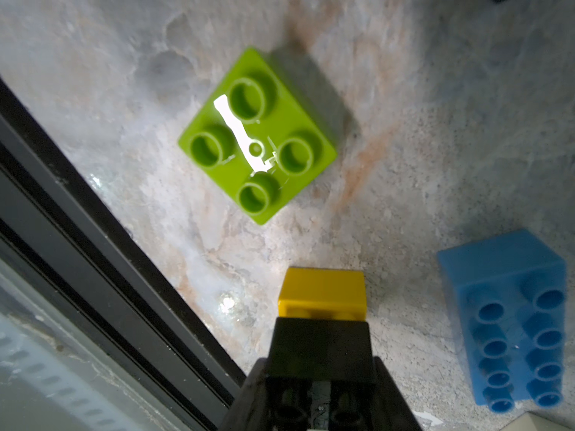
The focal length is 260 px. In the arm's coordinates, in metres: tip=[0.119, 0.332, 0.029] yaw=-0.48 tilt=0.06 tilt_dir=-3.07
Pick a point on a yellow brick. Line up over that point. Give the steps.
Yellow brick: at (321, 294)
Where the gripper would land: (316, 370)
Gap right in the image ~ 0.001 m
Gap up in the image ~ 0.026 m
Image right, in the arm's axes = (cos(yaw), sin(yaw)) = (cos(-0.48), sin(-0.48)) = (0.887, -0.462)
Image up, in the arm's axes = (-sin(yaw), cos(yaw)) = (0.462, 0.887)
Move = gap right * image right + gap up * image up = 0.001 * (0.887, -0.462) + 0.026 * (0.462, 0.887) = (0.013, 0.023) m
New position = tip + move = (0.119, 0.332) + (0.013, 0.023) = (0.132, 0.355) m
Distance to move = sqrt(0.013**2 + 0.023**2) = 0.026 m
Lined up already (within 0.02 m)? 0.026 >= 0.02, so no
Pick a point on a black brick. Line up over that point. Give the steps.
Black brick: at (320, 354)
Where the gripper would land: (316, 370)
Gap right in the image ~ 0.001 m
Gap up in the image ~ 0.021 m
Image right, in the arm's axes = (cos(yaw), sin(yaw)) = (cos(-0.48), sin(-0.48)) = (0.887, -0.462)
Image up, in the arm's axes = (-sin(yaw), cos(yaw)) = (0.462, 0.887)
Move = gap right * image right + gap up * image up = 0.001 * (0.887, -0.462) + 0.021 * (0.462, 0.887) = (0.011, 0.018) m
New position = tip + move = (0.119, 0.332) + (0.011, 0.018) = (0.130, 0.350) m
Distance to move = sqrt(0.011**2 + 0.018**2) = 0.021 m
Lined up already (within 0.02 m)? 0.021 >= 0.02, so no
